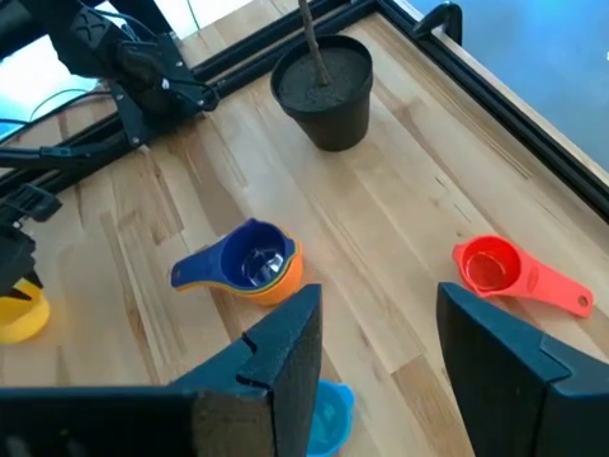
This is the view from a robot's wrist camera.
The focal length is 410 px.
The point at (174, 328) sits 0.490 meters from the camera.
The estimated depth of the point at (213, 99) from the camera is 0.629 meters.
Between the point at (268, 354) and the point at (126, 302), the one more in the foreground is the point at (268, 354).
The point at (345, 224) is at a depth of 0.486 meters.
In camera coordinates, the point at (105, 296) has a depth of 0.538 meters.
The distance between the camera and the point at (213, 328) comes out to 0.476 meters.
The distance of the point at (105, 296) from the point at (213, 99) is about 0.313 meters.
